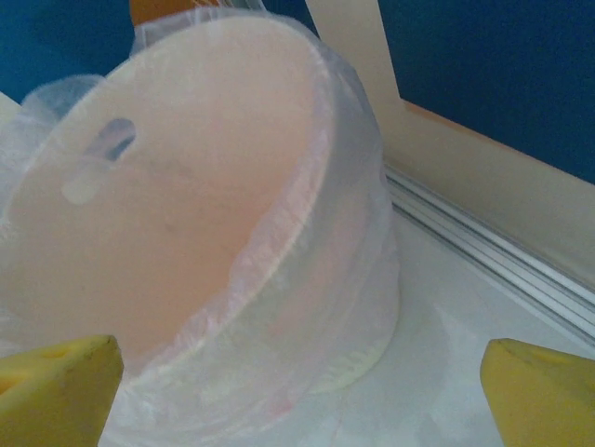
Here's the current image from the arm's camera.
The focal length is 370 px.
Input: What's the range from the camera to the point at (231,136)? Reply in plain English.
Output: It's about 14.6 inches away.
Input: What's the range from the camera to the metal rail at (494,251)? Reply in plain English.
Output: It's about 16.3 inches away.
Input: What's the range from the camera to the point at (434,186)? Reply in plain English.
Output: It's about 19.0 inches away.
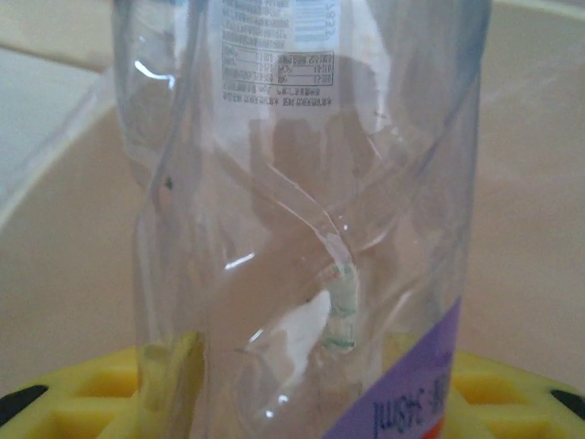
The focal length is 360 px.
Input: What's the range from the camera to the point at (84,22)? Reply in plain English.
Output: It's about 15.9 inches away.
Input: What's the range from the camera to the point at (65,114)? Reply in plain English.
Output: It's about 17.8 inches away.
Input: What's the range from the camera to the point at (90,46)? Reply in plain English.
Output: It's about 17.3 inches away.
